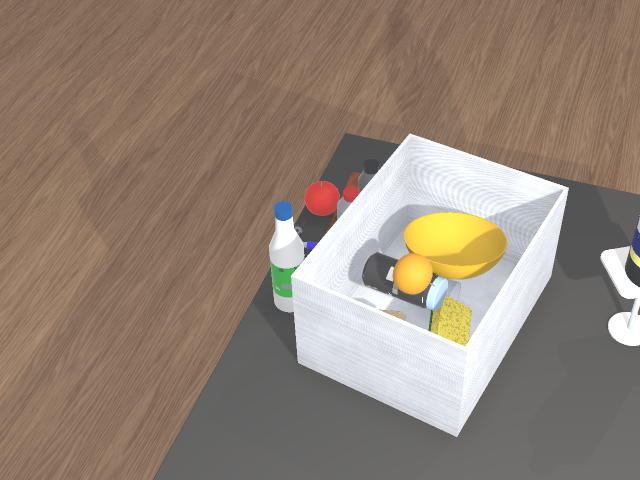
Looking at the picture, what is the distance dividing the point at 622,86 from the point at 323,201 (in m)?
1.959

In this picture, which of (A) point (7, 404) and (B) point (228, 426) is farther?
(A) point (7, 404)

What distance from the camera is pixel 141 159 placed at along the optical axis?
3249 millimetres

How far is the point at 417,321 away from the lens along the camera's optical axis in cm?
171.7

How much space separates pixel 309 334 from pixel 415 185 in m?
0.395

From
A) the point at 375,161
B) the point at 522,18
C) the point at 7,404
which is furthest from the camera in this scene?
the point at 522,18

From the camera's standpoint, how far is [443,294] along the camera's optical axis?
1.618 metres

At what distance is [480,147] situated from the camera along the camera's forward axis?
3.237 metres

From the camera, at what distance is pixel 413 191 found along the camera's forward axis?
1.829 metres

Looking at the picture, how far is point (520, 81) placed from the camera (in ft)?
11.445

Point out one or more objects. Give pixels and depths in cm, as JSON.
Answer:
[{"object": "jar", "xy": [384, 282], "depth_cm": 161.9}, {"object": "bottle", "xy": [284, 256], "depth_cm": 164.6}]

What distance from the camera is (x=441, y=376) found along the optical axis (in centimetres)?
146.7

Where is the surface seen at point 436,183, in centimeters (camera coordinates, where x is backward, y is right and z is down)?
(-178.3, 21.4, -10.4)

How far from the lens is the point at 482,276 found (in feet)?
5.867

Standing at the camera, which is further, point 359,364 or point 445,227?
point 445,227

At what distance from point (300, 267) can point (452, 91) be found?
6.834ft

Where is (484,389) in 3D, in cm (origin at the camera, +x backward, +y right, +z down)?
(-161.1, 27.3, 24.8)

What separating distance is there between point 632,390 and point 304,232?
0.671 meters
